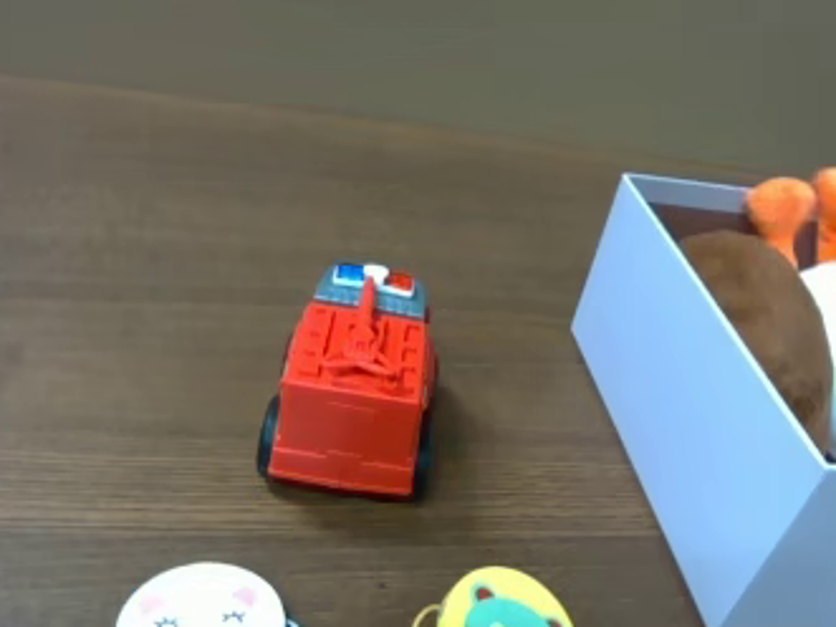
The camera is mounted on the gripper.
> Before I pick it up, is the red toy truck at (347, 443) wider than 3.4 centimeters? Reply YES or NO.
YES
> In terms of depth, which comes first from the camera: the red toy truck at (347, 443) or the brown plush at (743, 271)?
the red toy truck
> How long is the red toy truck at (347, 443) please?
83 millimeters
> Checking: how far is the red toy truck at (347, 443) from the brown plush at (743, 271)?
185 millimeters
